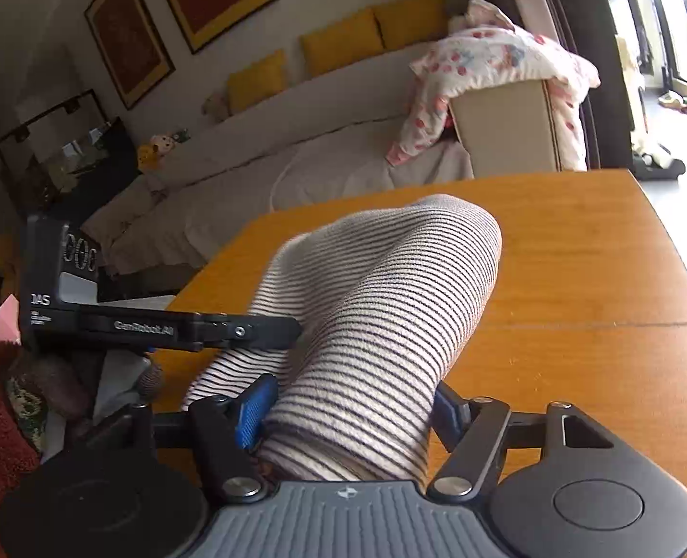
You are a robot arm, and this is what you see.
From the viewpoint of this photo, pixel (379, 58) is 132 centimetres away.
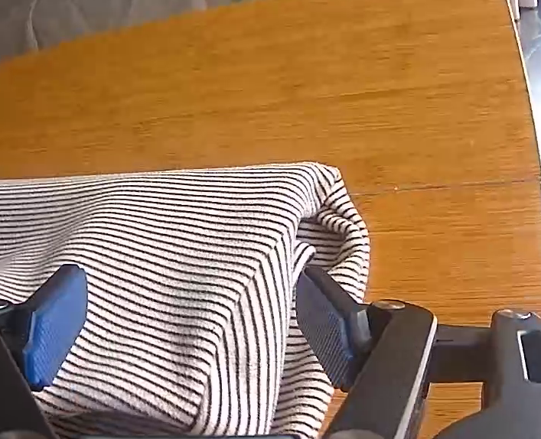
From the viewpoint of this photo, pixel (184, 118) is 41 centimetres away.
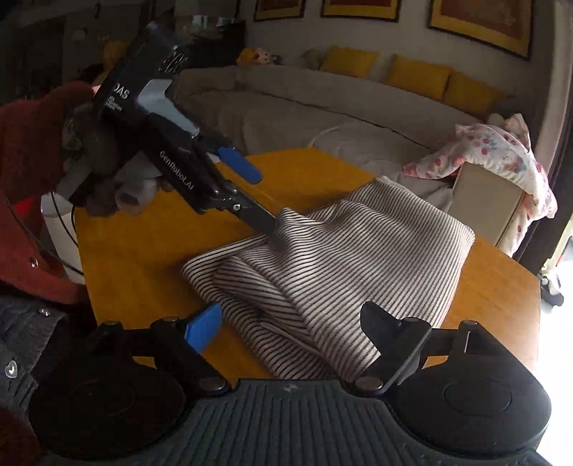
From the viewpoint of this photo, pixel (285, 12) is 177 centimetres away.
